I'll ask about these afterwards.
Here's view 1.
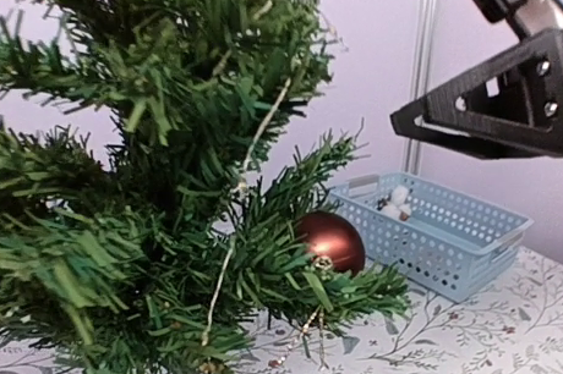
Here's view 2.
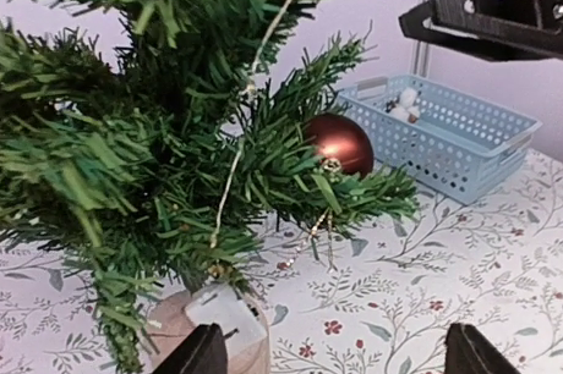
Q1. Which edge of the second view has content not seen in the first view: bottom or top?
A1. bottom

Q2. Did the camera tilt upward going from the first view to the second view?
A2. no

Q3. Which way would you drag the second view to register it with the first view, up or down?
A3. down

